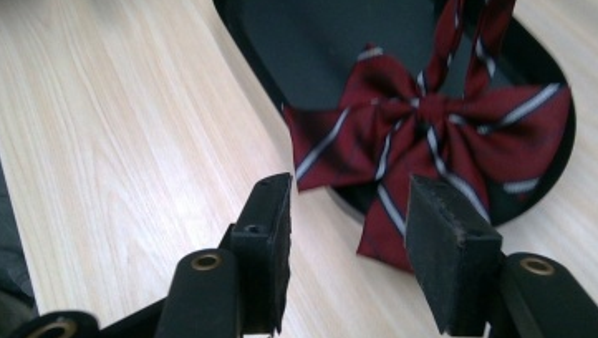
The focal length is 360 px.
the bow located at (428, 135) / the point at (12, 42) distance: 366 millimeters
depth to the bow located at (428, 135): 202 millimeters
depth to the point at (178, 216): 243 millimeters
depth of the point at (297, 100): 258 millimeters
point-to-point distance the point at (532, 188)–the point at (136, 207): 242 millimeters
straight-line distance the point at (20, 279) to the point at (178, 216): 198 millimeters
